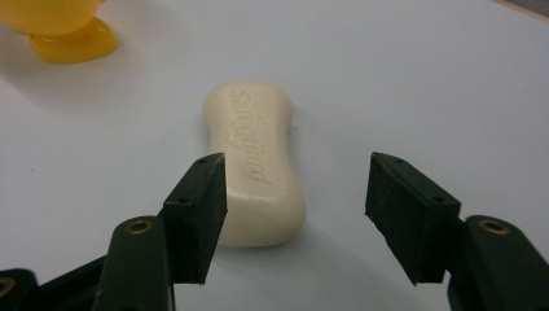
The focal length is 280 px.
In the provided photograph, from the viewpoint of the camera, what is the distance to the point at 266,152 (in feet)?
0.42

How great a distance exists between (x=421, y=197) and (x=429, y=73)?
0.630ft

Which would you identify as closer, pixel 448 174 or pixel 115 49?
pixel 448 174

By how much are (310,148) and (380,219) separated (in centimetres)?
8.4

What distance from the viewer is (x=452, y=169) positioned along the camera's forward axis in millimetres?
174

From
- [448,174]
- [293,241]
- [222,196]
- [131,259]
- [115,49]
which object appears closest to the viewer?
[131,259]

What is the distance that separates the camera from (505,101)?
216mm

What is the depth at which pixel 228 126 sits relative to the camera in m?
0.14

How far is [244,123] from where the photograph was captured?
136mm

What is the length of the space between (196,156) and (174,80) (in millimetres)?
64

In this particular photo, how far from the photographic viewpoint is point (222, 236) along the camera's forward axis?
11.8cm

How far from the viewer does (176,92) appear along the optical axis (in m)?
0.18

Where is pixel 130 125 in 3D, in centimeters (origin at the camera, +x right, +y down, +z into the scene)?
(-8.5, -1.8, 16.6)

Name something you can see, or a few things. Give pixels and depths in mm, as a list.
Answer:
- bowl (61,30): 162 mm

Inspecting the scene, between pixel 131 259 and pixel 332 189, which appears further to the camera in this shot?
pixel 332 189

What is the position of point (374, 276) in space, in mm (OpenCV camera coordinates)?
(48, 58, 134)

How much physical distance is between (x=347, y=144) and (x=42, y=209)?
166 millimetres

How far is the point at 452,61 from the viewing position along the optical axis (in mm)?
237
